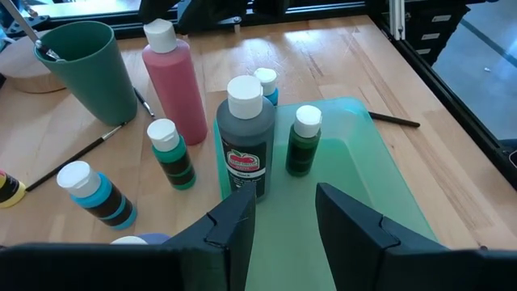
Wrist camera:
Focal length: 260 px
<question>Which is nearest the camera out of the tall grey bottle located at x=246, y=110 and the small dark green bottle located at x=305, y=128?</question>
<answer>The tall grey bottle.</answer>
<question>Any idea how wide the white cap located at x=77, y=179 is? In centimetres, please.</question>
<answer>3.2 cm.</answer>
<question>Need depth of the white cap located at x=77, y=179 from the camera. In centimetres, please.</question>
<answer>22.2 cm.</answer>
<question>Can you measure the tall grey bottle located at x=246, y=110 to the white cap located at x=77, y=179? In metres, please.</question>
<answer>0.158 m.</answer>
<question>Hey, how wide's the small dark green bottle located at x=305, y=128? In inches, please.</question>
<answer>1.2 in.</answer>
